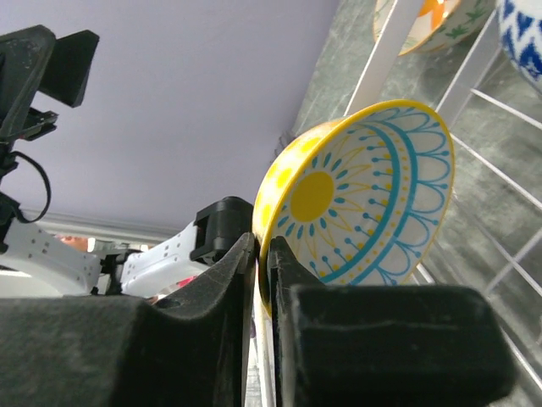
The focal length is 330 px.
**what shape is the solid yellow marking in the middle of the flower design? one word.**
circle

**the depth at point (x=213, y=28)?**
21.2 inches

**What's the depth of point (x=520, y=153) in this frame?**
7.8 inches

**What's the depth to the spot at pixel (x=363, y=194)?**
7.5 inches

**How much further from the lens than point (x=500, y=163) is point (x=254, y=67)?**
14.6 inches

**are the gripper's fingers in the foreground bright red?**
no, the gripper's fingers in the foreground are black.

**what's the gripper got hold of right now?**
it's gripping a patterned bowl by its rim.

